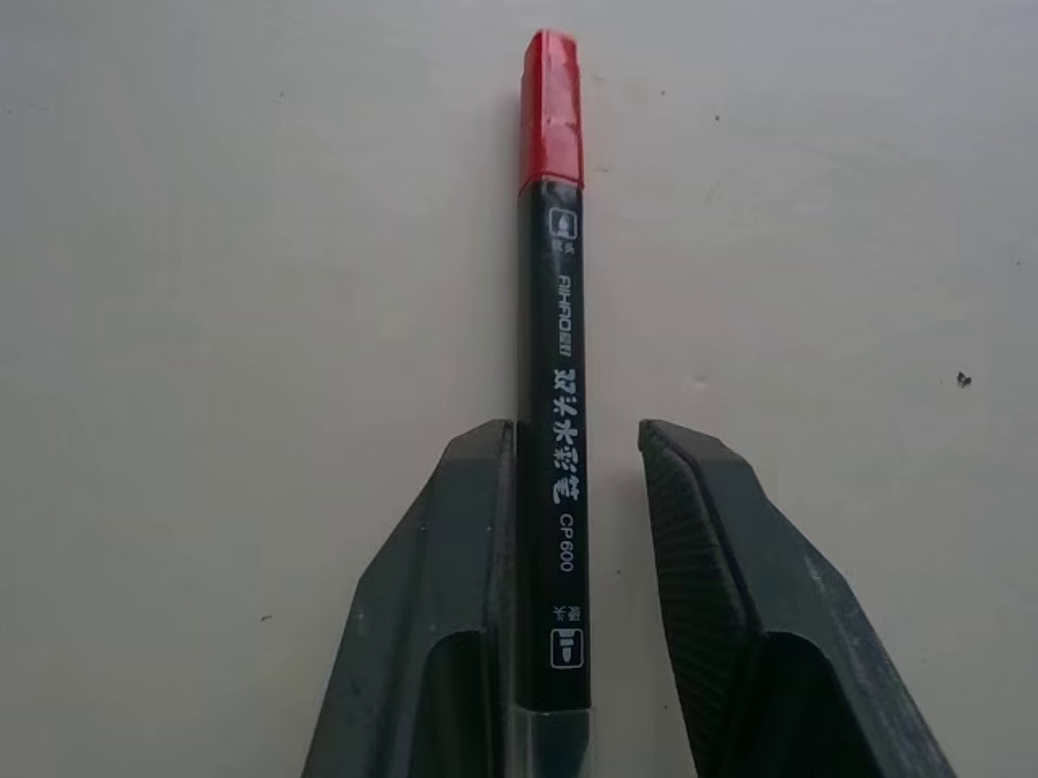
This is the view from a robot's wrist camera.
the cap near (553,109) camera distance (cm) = 11.1
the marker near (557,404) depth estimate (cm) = 9.8
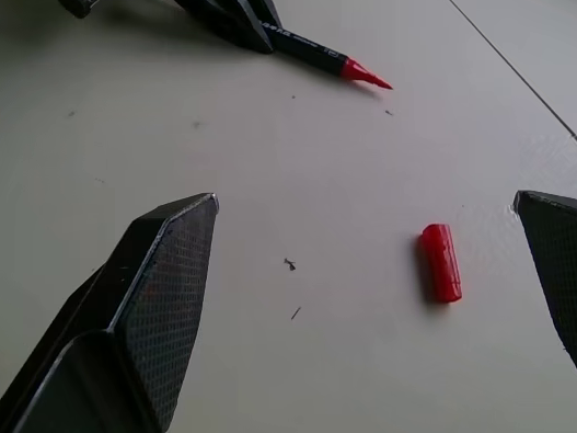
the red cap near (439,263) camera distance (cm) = 17.6
